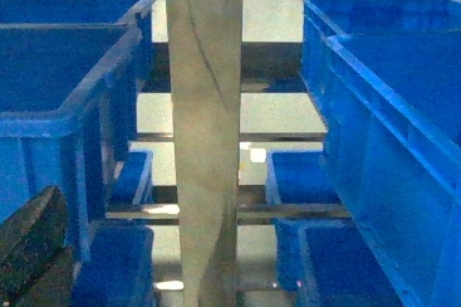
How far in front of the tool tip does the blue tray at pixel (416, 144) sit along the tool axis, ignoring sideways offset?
Roughly 241 mm
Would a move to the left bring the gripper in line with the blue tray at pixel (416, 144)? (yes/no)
No
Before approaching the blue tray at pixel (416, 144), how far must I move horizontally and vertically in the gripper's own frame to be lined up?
132 mm right and 166 mm down
